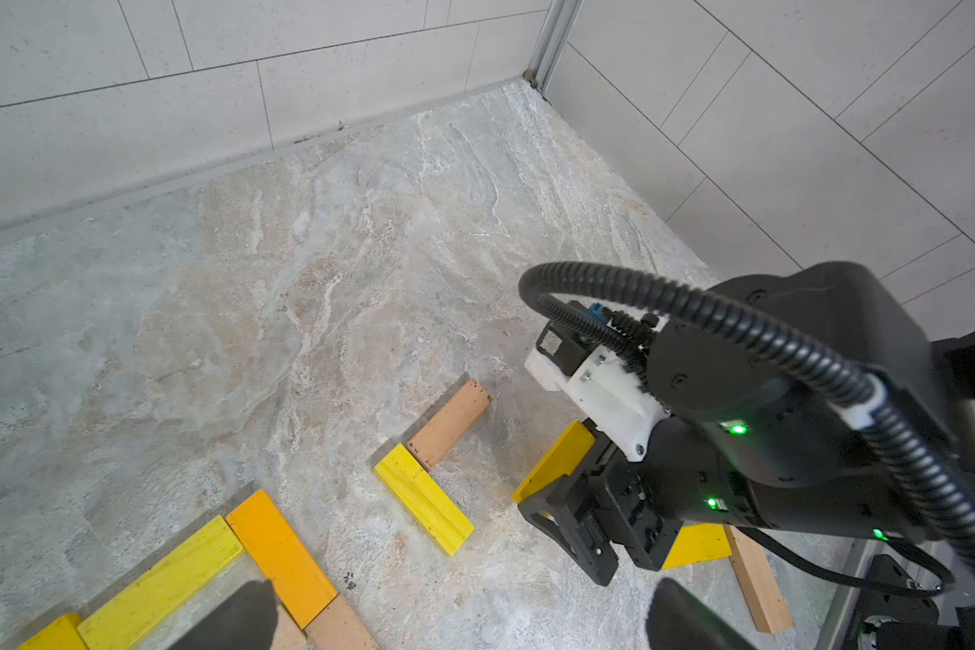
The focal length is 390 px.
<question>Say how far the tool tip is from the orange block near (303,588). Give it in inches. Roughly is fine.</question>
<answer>9 in.</answer>
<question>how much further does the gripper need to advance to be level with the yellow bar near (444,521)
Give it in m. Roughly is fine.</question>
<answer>0.16 m.</answer>
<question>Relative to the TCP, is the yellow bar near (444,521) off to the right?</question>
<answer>No.</answer>
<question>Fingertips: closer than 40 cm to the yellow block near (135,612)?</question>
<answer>Yes.</answer>
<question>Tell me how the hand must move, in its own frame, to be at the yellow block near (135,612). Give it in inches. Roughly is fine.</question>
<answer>8 in left / 6 in down / 4 in forward.</answer>
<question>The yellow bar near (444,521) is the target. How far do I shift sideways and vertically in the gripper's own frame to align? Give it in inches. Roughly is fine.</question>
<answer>1 in left / 6 in down.</answer>
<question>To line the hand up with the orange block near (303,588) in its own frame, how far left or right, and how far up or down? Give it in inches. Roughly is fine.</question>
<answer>4 in left / 6 in down.</answer>
